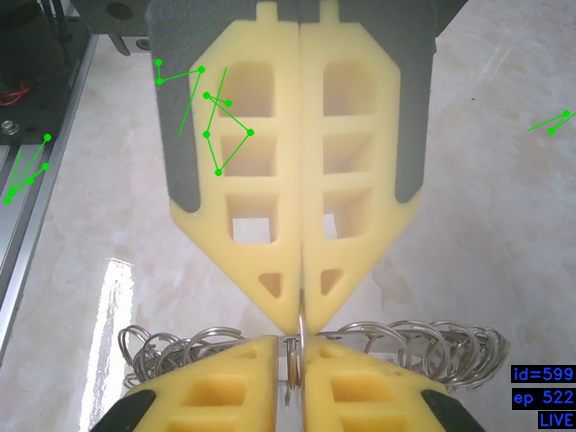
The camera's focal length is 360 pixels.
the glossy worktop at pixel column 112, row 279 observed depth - 26.7 centimetres
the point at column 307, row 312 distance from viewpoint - 7.7 centimetres
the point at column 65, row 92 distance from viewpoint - 35.9 centimetres
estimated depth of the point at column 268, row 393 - 6.4 centimetres
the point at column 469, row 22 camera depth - 49.8 centimetres
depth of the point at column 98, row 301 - 25.8 centimetres
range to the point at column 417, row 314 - 27.0 centimetres
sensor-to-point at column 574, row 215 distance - 33.0 centimetres
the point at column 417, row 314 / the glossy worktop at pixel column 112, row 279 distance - 23.3 centimetres
